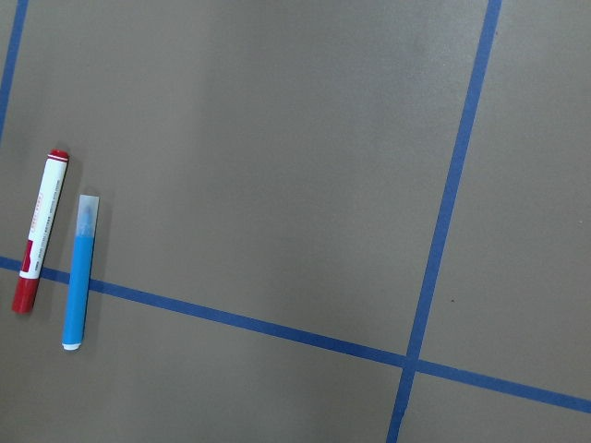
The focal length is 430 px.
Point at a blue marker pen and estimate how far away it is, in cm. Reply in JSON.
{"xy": [89, 203], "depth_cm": 36.4}
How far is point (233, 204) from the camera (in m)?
0.36
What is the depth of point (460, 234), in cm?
34.0
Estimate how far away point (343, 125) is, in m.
0.35
